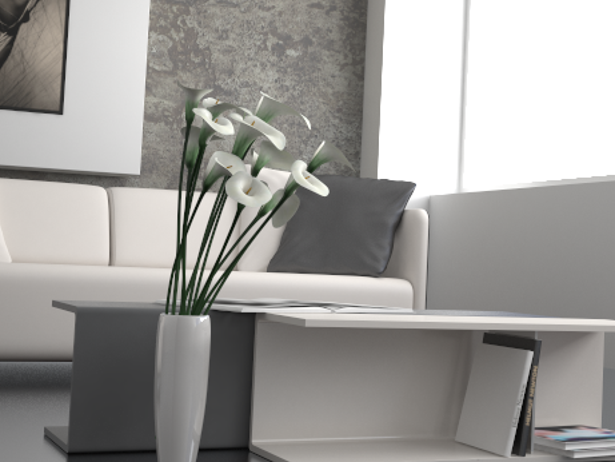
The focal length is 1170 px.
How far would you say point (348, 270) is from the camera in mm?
4636

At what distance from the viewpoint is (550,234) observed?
233 inches

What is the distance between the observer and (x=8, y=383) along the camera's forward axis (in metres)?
3.86

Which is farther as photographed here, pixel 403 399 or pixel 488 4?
pixel 488 4

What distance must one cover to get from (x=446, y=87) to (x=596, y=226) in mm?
2047

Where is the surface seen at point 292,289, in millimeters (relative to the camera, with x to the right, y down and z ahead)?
(-52, 214, 4392)

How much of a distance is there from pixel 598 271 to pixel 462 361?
2785 millimetres

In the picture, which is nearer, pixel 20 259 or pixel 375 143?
pixel 20 259

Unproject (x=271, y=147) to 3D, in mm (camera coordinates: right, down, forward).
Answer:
(-76, -181, 2539)

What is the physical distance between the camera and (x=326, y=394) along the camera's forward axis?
2.76m

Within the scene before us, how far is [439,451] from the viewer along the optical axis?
267 cm

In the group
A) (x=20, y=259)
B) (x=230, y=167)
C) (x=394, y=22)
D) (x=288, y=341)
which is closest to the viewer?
(x=230, y=167)

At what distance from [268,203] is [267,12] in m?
4.82

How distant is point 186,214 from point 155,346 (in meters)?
0.39

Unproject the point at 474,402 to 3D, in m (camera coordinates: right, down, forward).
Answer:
(0.40, 0.41, 2.79)

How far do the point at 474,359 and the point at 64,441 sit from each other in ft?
3.18

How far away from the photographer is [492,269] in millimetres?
6451

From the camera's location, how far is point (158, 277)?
13.8 feet

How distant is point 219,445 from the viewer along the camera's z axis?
2.70m

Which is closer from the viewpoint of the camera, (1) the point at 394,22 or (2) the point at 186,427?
(2) the point at 186,427

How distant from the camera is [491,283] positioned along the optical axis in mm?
6461

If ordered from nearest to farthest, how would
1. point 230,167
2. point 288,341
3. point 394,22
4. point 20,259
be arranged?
point 230,167, point 288,341, point 20,259, point 394,22

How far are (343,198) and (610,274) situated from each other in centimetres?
142
